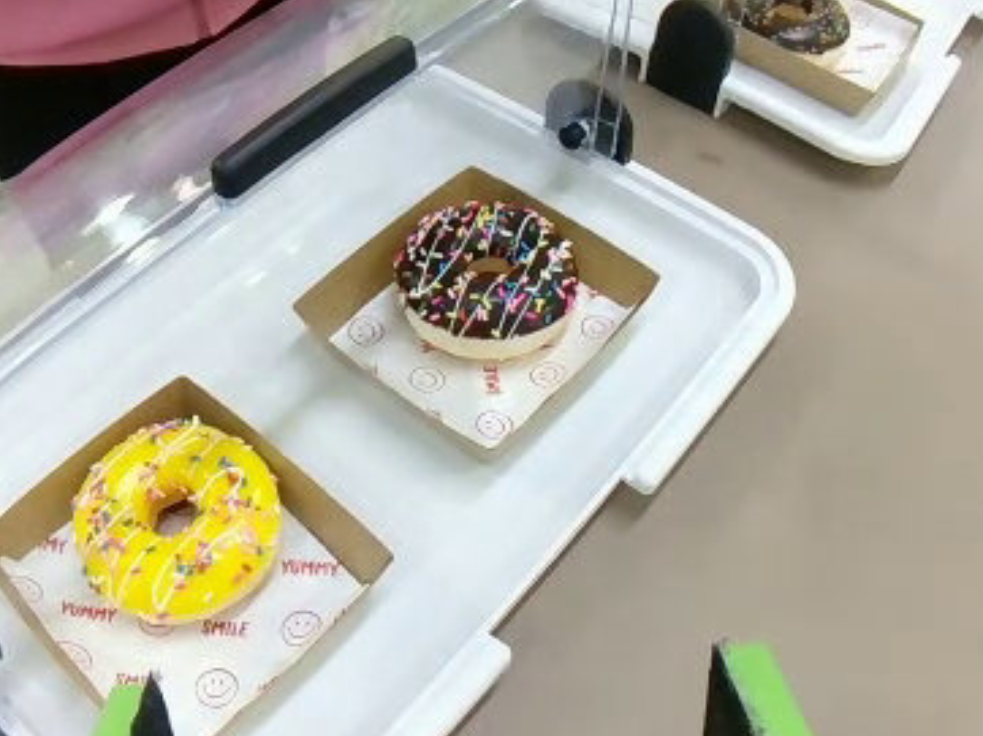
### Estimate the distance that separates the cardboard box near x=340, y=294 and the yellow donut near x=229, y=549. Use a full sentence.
Taking depth into account, the cardboard box near x=340, y=294 and the yellow donut near x=229, y=549 are 0.157 m apart.

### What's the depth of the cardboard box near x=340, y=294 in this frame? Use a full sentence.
The cardboard box near x=340, y=294 lies at roughly 0.503 m from the camera.

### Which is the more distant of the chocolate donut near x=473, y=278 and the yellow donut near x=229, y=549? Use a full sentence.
In this photo, of the chocolate donut near x=473, y=278 and the yellow donut near x=229, y=549, the more distant one is the chocolate donut.

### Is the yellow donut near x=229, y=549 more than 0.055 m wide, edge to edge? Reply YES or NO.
YES

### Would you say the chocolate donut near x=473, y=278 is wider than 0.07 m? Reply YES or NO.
YES

